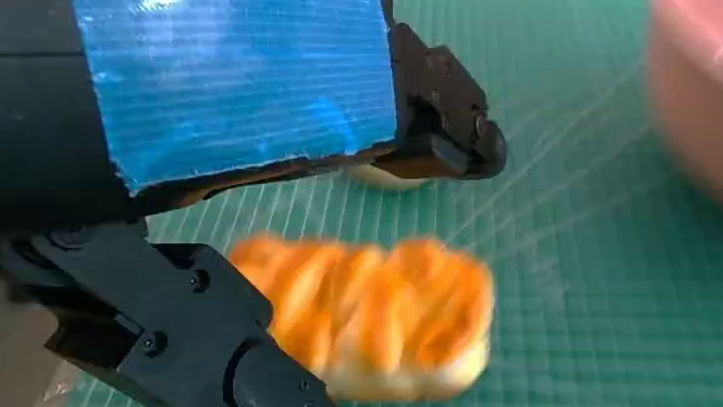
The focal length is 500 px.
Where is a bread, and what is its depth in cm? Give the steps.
Location: (389, 324)
Opposite edges: (359, 400), (362, 246)
Size in the image = sqrt((362 - 359)^2 + (400 - 246)^2) = 154 px
Actual size: about 5.7 cm
Depth = focal length * actual size / size in the image = 500 * 5.7 / 154 = 18.5 cm
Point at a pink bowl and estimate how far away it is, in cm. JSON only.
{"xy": [711, 87], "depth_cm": 18.5}
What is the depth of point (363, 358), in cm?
16.8
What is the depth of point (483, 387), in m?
0.194
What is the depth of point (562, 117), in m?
0.282
